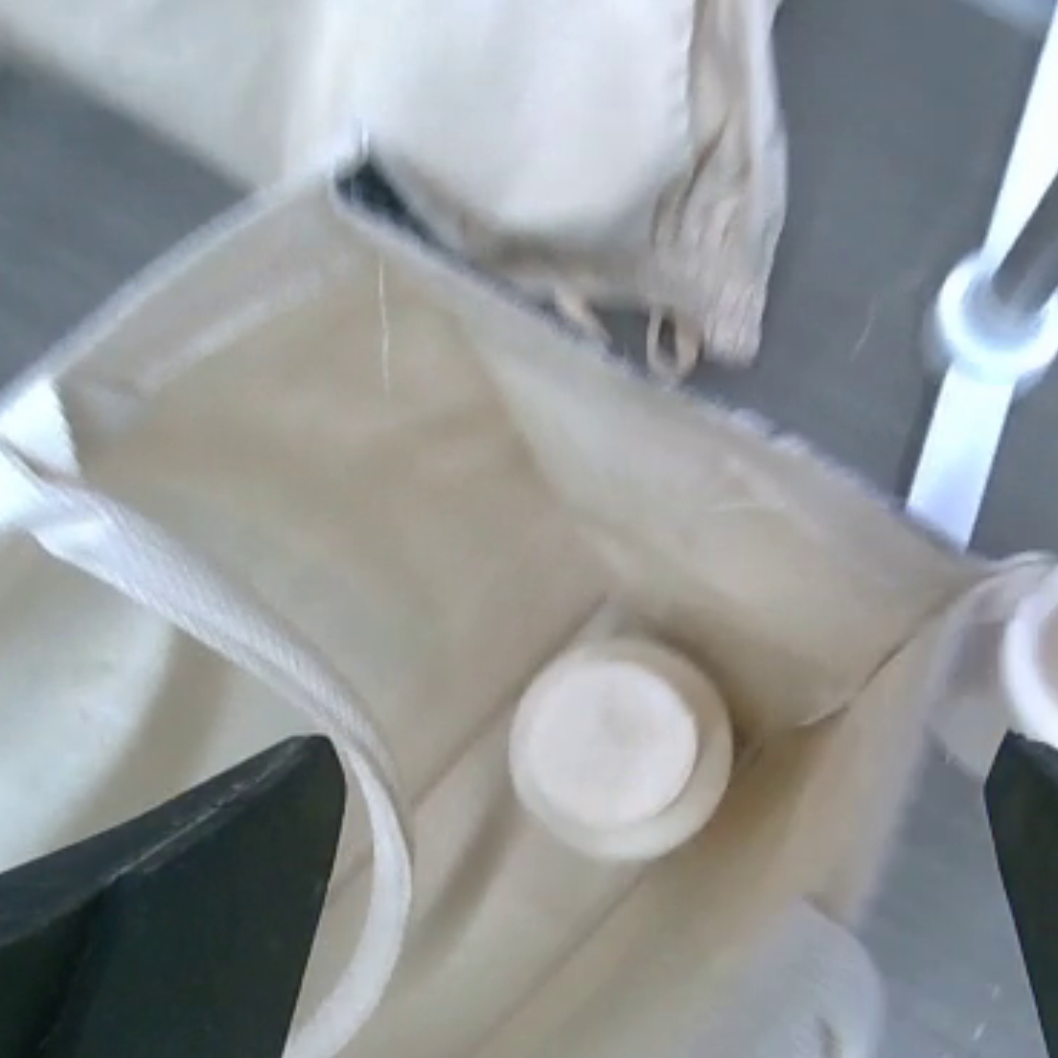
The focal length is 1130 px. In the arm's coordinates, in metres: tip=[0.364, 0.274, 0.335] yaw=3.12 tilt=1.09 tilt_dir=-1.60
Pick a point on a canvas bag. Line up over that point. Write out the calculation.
Canvas bag: at (326, 487)
Where the gripper would land: (664, 827)
Gap right in the picture ≈ -0.088 m
Gap up in the picture ≈ 0.085 m
Picture right, in the arm's axes = (cos(yaw), sin(yaw)) = (cos(3.12), sin(3.12)) = (-1.000, 0.022)
Picture up, in the arm's axes = (-sin(yaw), cos(yaw)) = (-0.022, -1.000)
Move = gap right × picture right + gap up × picture up = -0.088 × (-1.000, 0.022) + 0.085 × (-0.022, -1.000) = (0.086, -0.087) m
Target = tip + move = (0.364, 0.274) + (0.086, -0.087) = (0.450, 0.187) m
Length of the move = √(0.086² + (-0.087)²) = 0.122 m
Lined up before moving (within 0.02 m)? 0.122 ≥ 0.02, so no
